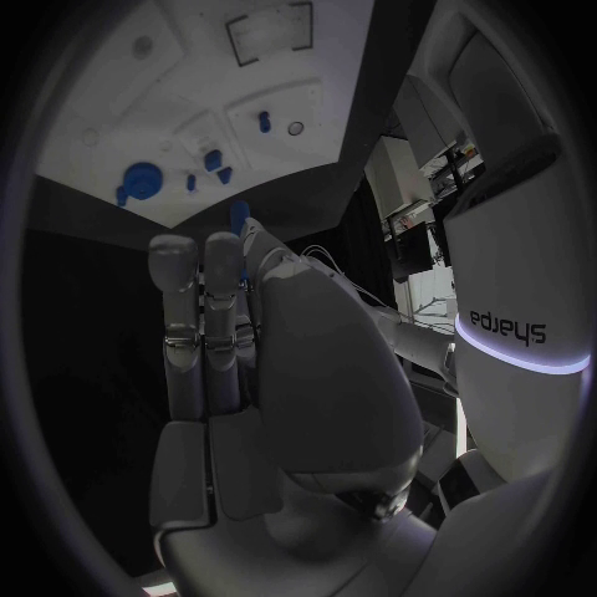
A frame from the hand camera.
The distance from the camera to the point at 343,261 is 1.43m.
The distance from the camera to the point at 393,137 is 1.09m.
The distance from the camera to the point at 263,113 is 0.15m.
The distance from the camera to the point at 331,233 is 1.39m.
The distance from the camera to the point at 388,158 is 1.10m.
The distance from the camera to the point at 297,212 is 0.47m.
